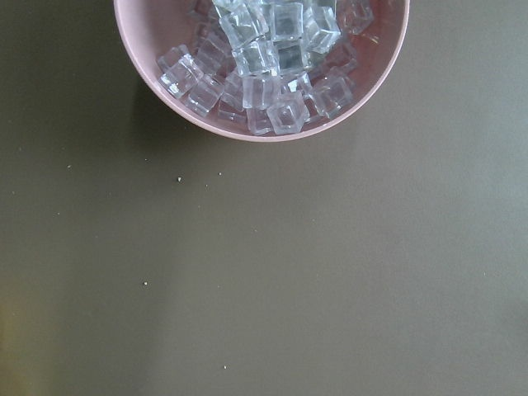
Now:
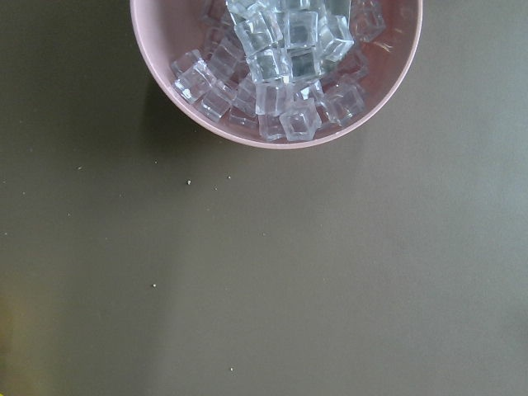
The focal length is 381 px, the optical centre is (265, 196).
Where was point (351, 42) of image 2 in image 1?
[338, 33]
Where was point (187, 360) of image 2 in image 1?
[181, 358]
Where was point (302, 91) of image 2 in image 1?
[289, 84]
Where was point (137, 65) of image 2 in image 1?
[125, 62]
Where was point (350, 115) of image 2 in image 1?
[338, 107]
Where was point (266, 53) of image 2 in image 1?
[251, 45]
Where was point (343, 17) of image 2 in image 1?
[329, 9]
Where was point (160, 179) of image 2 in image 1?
[150, 176]
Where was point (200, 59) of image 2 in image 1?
[186, 54]
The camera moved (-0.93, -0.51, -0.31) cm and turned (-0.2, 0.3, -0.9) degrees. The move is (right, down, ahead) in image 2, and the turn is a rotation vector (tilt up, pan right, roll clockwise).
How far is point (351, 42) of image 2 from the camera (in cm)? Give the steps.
In image 1: (338, 33)
Lens distortion: small
With the camera's turn undone = (338, 33) rotated by (0.2, -0.3, 0.9) degrees = (339, 33)
Disparity in x = 339 - 351 = -12 px
Pixels from centre = 339 - 265 = 74 px
Depth = (focal length × move right - pixels from centre × move ahead) / disparity = (381 × (-0.93) - 74 × (-0.31)) / (-12) = (-354.33 - (-22.94)) / (-12) = -331.39 / (-12) = 27.6 cm
